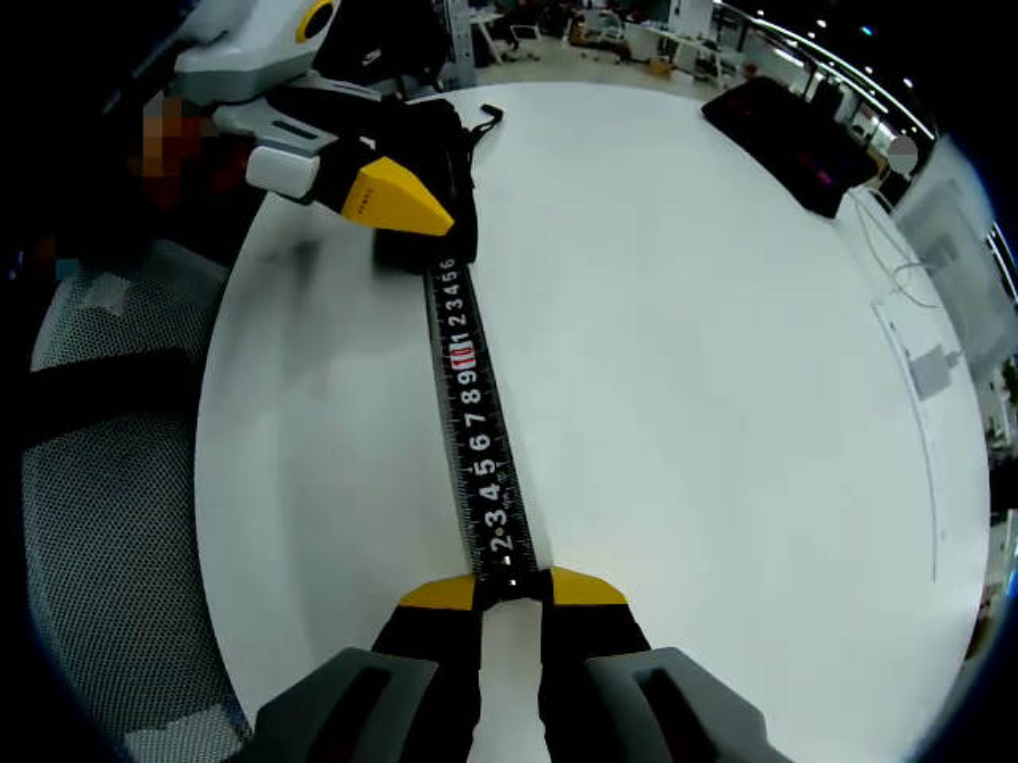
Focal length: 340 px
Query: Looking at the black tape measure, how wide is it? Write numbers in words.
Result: two centimetres
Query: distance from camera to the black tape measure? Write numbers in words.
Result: twelve centimetres
